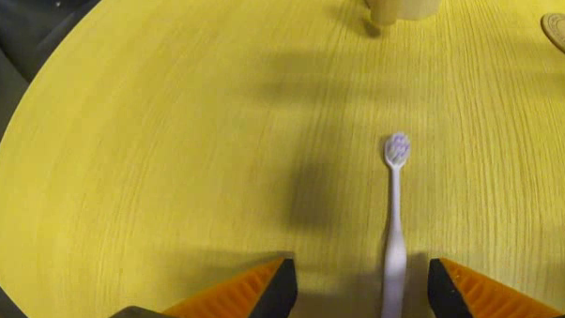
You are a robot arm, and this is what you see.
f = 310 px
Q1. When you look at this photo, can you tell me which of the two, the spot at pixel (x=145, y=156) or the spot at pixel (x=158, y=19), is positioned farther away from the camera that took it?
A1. the spot at pixel (x=158, y=19)

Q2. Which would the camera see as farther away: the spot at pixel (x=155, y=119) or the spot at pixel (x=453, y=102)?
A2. the spot at pixel (x=155, y=119)

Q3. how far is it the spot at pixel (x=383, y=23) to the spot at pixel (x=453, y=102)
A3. around 3.4 in

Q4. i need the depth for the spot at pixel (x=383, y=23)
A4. around 7.6 in

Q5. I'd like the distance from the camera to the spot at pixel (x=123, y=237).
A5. around 7.3 in

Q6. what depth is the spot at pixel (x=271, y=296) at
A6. around 4.6 in

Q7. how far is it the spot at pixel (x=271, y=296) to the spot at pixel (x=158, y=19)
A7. around 13.2 in

